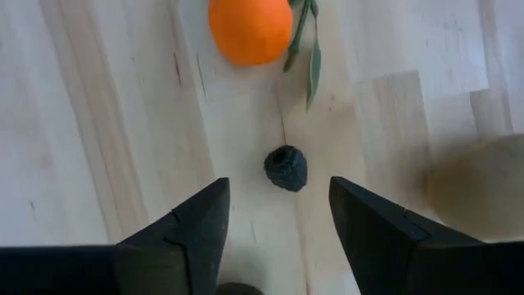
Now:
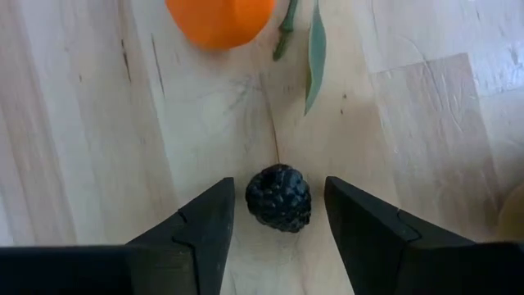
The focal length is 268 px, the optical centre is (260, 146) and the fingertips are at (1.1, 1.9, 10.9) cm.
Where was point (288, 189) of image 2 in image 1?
[294, 162]
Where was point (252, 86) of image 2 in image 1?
[268, 90]
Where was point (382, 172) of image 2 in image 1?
[356, 152]
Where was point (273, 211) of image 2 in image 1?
[282, 177]
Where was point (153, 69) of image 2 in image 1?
[197, 76]
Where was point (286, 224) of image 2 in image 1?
[291, 185]
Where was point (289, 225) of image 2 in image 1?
[293, 186]
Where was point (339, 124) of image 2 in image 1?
[328, 118]
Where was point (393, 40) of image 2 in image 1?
[368, 59]
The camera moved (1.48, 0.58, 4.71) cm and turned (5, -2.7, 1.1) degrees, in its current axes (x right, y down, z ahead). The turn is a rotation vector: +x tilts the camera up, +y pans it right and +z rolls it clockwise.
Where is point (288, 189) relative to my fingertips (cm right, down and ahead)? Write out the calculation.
Match in image 1: (294, 162)
Lens distortion: small
With the camera's turn undone = (294, 162) rotated by (-5, 2.7, -1.1) degrees = (308, 185)
Disparity in x = 308 − 288 = 20 px
Pixels from centre = 308 − 260 = 48 px
Depth = (focal length × move right − pixels from centre × move ahead) ÷ disparity = (268 × 1.48 − 48 × 4.71) ÷ 20 = (396.64 − 226.08) ÷ 20 = 170.56 ÷ 20 = 8.5 cm
Right of the camera = (x − centre x) × depth ÷ focal length = (288 − 260) × 8.5 ÷ 268 = 0.9 cm
Down from the camera = (y − centre y) × depth ÷ focal length = (189 − 146) × 8.5 ÷ 268 = 1.4 cm
Offset = (right, down, depth) − fingertips = (0.9, 1.4, 8.5) − (1.1, 1.9, 10.9) = (-0.2, -0.5, -2.4) cm
Is that point where the fingertips would close? maybe
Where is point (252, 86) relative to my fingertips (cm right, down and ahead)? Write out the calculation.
Match in image 1: (268, 90)
Lens distortion: small
With the camera's turn undone = (268, 90) rotated by (-5, 2.7, -1.1) degrees = (280, 114)
Disparity in x = 280 − 252 = 28 px
Pixels from centre = 280 − 260 = 20 px
Depth = (focal length × move right − pixels from centre × move ahead) ÷ disparity = (268 × 1.48 − 20 × 4.71) ÷ 28 = (396.64 − 94.2) ÷ 28 = 302.44 ÷ 28 = 10.8 cm
Right of the camera = (x − centre x) × depth ÷ focal length = (252 − 260) × 10.8 ÷ 268 = -0.3 cm
Down from the camera = (y − centre y) × depth ÷ focal length = (86 − 146) × 10.8 ÷ 268 = -2.4 cm
Offset = (right, down, depth) − fingertips = (-0.3, -2.4, 10.8) − (1.1, 1.9, 10.9) = (-1.4, -4.3, -0.1) cm
Is that point where the fingertips would close? no
